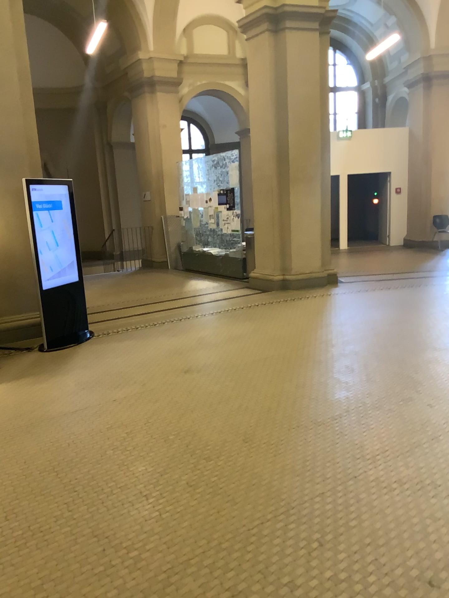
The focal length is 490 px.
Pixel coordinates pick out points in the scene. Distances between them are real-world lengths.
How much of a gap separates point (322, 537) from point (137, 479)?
107cm

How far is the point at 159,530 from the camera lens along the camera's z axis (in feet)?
7.54

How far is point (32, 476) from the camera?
111 inches

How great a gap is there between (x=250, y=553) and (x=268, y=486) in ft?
1.66

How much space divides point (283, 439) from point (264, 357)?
1622mm

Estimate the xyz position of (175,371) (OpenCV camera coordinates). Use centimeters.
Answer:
(-43, 71, 443)

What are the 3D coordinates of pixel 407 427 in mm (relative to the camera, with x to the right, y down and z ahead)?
(1179, 869, 3178)

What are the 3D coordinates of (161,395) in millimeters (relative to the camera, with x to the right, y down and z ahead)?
(-492, 812, 3918)

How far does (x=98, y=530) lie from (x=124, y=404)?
4.87ft

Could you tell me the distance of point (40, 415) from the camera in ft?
11.9

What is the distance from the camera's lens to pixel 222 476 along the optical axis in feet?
8.91

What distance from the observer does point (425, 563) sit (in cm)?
202

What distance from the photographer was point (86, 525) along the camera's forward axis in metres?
2.36

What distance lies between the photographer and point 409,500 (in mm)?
2430

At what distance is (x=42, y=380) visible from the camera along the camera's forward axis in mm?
4363

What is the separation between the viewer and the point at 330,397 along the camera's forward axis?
3.71m
